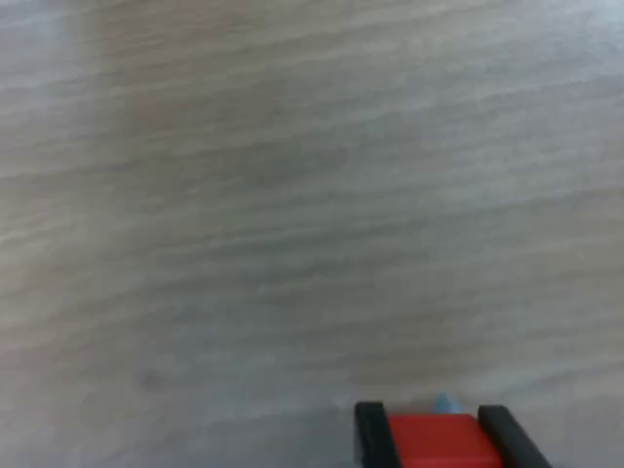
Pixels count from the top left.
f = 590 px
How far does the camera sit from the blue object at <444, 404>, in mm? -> 180mm
